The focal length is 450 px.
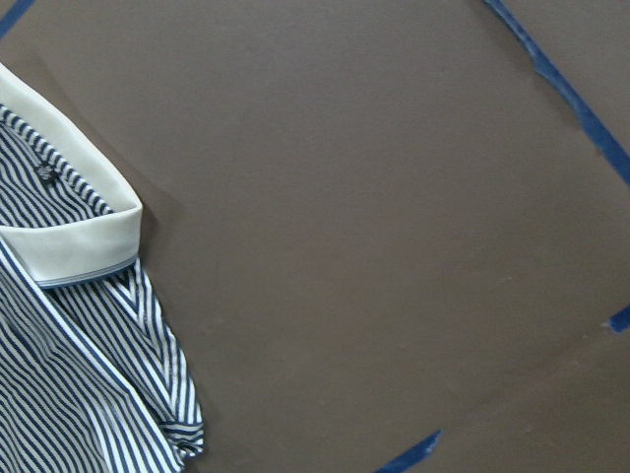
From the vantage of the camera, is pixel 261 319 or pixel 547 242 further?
pixel 261 319

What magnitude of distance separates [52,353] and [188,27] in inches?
9.36

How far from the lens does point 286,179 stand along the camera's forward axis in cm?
28.7

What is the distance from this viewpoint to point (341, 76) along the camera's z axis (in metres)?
0.276

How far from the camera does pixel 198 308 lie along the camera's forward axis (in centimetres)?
30.6

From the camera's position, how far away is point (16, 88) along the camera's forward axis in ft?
1.007

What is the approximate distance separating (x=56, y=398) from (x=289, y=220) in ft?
0.700

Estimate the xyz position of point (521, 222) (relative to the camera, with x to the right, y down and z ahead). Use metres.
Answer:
(0.119, -0.007, 0.264)

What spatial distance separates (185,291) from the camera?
1.006 feet

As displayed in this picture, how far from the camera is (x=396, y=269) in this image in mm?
279

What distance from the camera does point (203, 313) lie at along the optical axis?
305 millimetres

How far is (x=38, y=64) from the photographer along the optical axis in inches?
12.34

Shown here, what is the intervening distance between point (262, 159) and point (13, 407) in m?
0.261

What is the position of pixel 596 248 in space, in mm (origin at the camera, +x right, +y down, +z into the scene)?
(158, 8, 257)

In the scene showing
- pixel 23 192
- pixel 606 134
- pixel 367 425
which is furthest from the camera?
pixel 23 192

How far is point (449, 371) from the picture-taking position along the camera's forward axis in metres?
0.278

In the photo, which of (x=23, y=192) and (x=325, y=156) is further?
(x=23, y=192)

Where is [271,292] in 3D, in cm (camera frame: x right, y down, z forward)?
(-2.9, 3.7, 29.5)

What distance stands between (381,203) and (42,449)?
30.1 cm

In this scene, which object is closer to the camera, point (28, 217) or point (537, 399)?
point (537, 399)

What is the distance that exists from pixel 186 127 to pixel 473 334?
0.223 meters

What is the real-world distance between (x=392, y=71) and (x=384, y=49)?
0.045 feet

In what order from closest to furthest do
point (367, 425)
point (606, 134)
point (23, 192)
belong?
1. point (606, 134)
2. point (367, 425)
3. point (23, 192)
